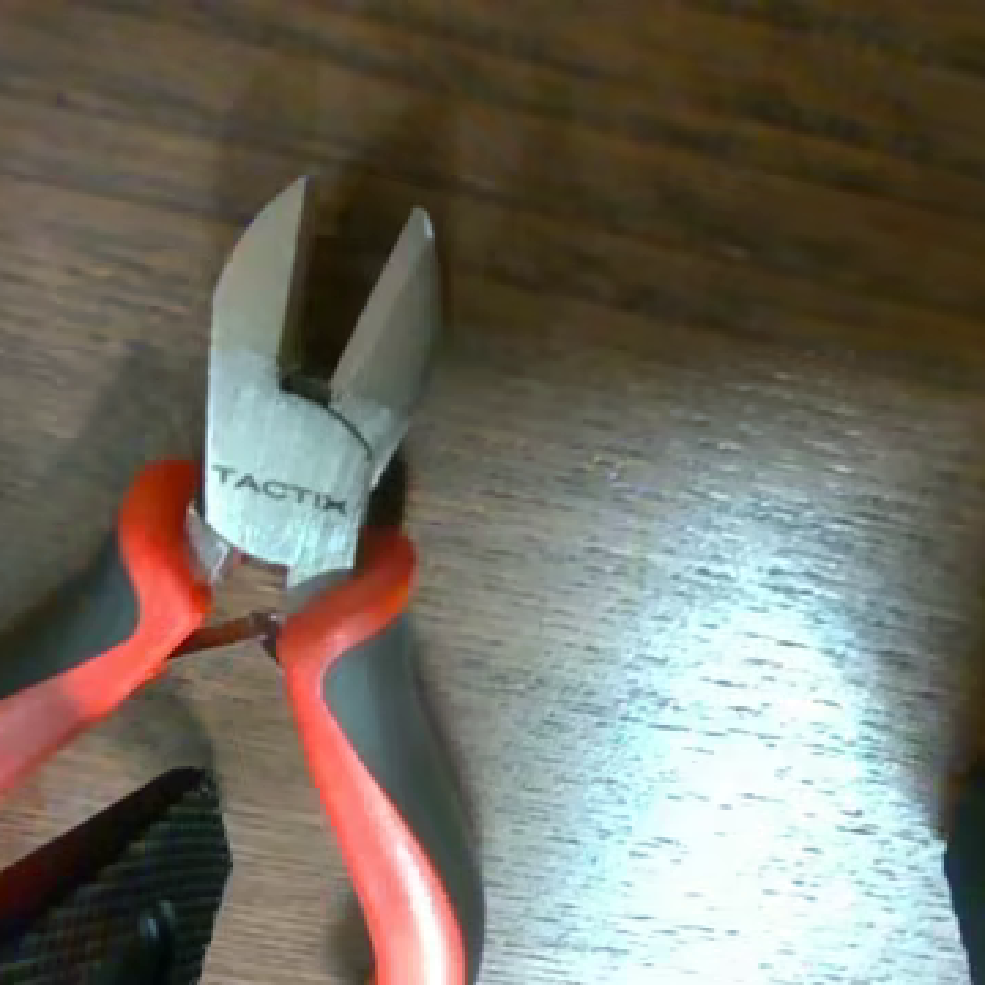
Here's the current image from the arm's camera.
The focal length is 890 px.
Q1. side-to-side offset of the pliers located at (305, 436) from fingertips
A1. 2 cm to the left

